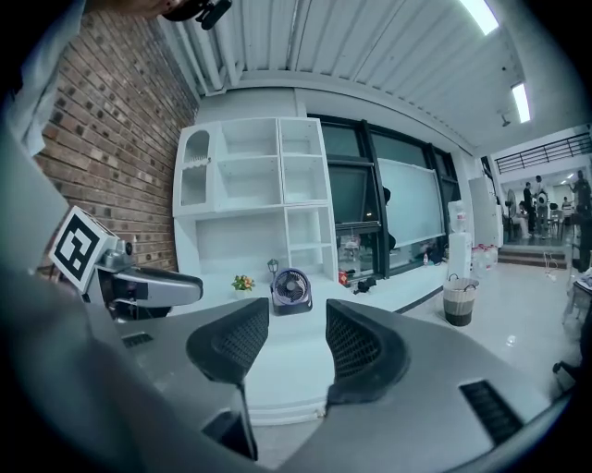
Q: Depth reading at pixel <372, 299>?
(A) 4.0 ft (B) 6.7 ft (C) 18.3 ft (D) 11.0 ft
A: A
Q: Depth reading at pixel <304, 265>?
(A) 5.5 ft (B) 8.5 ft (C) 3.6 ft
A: C
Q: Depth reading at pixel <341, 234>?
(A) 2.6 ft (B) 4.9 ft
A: B
